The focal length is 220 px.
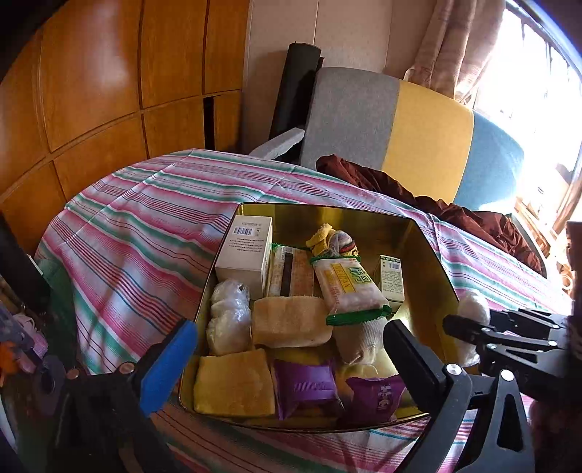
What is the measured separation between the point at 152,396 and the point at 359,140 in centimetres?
102.9

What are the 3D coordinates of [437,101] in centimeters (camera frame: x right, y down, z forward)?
(64.4, -66.7, 64.1)

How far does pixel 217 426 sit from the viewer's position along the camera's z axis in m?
0.149

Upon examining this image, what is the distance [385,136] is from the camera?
0.799 meters

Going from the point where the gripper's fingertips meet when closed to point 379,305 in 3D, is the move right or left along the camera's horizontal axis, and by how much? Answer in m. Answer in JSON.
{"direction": "right", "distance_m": 0.076}

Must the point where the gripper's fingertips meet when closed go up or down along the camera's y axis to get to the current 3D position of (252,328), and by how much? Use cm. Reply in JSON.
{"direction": "down", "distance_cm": 2.7}

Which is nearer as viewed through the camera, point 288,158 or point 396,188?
point 396,188

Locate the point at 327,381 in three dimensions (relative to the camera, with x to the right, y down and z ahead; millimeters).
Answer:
(31, 103, 159)

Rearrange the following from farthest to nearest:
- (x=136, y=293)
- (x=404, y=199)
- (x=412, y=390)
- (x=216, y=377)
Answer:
(x=404, y=199) → (x=136, y=293) → (x=216, y=377) → (x=412, y=390)

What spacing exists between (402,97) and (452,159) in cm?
34.7

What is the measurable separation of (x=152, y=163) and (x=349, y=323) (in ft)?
2.267

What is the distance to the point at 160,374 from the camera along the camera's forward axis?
6.8 centimetres

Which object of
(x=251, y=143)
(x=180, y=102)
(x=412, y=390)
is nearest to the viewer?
(x=412, y=390)

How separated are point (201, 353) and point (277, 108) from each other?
1.136m

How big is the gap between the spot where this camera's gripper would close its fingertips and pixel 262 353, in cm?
6.6

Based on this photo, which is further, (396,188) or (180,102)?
(180,102)

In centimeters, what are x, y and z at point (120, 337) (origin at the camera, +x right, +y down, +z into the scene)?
(-19.7, 9.6, 19.3)

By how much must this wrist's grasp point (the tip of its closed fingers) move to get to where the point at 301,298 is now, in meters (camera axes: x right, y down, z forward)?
(0.011, 0.004, 0.060)

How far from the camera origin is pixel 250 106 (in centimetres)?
115.4

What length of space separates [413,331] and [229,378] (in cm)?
21.5

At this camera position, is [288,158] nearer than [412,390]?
No

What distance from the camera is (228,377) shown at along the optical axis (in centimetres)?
15.7

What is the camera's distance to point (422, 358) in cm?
6.9

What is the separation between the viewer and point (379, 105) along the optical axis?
0.747 meters

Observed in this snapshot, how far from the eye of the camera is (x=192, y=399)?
14.2cm

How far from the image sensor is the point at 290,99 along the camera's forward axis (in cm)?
90.5

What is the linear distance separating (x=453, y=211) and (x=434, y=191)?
1.654 ft
